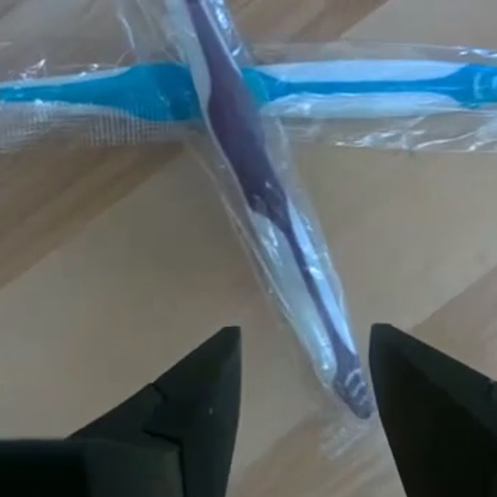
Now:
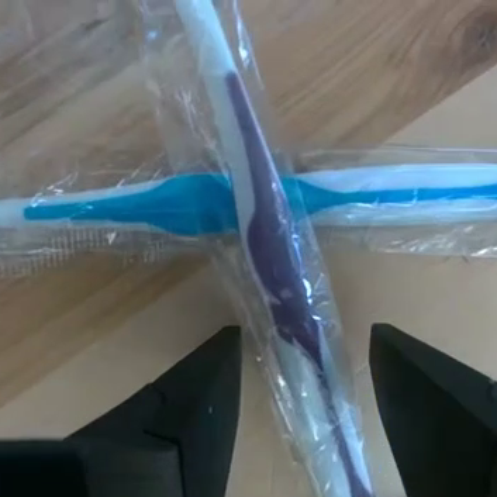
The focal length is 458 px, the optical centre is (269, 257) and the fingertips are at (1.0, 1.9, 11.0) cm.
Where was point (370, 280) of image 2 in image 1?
[327, 172]
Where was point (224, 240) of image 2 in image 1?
[194, 126]
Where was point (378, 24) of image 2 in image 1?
out of view
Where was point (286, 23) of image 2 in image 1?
out of view
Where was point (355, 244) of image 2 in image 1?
[310, 136]
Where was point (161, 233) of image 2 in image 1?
[131, 117]
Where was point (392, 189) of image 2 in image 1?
[342, 81]
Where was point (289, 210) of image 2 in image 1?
[249, 98]
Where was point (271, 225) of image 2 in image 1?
[232, 108]
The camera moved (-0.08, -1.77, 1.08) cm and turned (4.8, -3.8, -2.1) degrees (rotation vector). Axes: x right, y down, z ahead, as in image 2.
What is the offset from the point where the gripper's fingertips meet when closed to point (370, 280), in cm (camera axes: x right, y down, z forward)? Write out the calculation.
Same point in image 1: (327, 172)
Lens distortion: small
Corrected for the turn = (327, 172) rotated by (-4.8, 3.8, 2.1) degrees = (360, 213)
Shift in y = 213 - 280 = -67 px
Pixels from centre = 213 - 257 = -44 px
Depth = (focal length * move down - pixels from centre * move ahead) / shift = (458 * (-1.77) - (-44) * 1.08) / (-67) = (-810.66 - (-47.52)) / (-67) = -763.14 / (-67) = 11.4 cm
Right of the camera = (x - centre x) * depth / focal length = (370 - 269) * 11.4 / 458 = 2.5 cm
Down from the camera = (y - centre y) * depth / focal length = (280 - 257) * 11.4 / 458 = 0.6 cm
From the fingertips = (right, down, depth) - fingertips = (2.5, 0.6, 11.4) - (1.0, 1.9, 11.0) = (1.5, -1.3, 0.4) cm
Between the fingers? maybe
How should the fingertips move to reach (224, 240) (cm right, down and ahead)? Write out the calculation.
Same point in image 1: (194, 126)
Lens distortion: small
Corrected for the turn = (194, 126) rotated by (-4.8, 3.8, 2.1) degrees = (230, 166)
Shift in y = 166 - 240 = -74 px
Pixels from centre = 166 - 257 = -91 px
Depth = (focal length * move down - pixels from centre * move ahead) / shift = (458 * (-1.77) - (-91) * 1.08) / (-74) = (-810.66 - (-98.28)) / (-74) = -712.38 / (-74) = 9.6 cm
Right of the camera = (x - centre x) * depth / focal length = (224 - 269) * 9.6 / 458 = -0.9 cm
Down from the camera = (y - centre y) * depth / focal length = (240 - 257) * 9.6 / 458 = -0.4 cm
From the fingertips = (right, down, depth) - fingertips = (-0.9, -0.4, 9.6) - (1.0, 1.9, 11.0) = (-1.9, -2.3, -1.4) cm
Between the fingers? no
